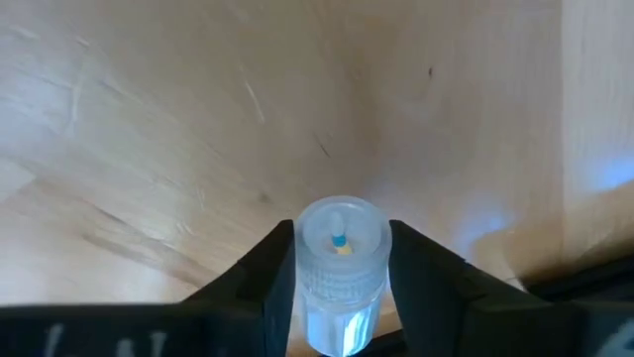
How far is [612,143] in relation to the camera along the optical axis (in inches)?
4.23

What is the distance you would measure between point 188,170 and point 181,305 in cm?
7.1

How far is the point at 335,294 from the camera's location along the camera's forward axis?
0.104 meters

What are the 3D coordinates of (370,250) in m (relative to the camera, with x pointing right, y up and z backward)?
(0.018, -0.023, -0.099)

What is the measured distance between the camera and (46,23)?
6.7 centimetres

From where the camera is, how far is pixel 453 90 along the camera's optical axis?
8.8 cm

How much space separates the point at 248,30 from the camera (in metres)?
0.072

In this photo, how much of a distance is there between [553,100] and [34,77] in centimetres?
13.8

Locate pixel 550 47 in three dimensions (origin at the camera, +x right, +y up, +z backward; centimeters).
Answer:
(6.1, 3.3, -8.1)

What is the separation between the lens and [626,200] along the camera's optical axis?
0.132 metres

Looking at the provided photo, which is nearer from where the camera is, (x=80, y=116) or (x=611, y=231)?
(x=80, y=116)

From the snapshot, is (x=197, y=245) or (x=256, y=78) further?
(x=197, y=245)

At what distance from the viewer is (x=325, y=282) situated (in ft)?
0.334

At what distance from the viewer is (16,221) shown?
0.108 metres

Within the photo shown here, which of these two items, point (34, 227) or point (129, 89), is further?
point (34, 227)

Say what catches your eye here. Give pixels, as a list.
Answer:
- small clear medicine bottle (339, 298)

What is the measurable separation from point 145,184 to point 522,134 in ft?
0.400

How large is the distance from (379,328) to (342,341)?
10.1 cm
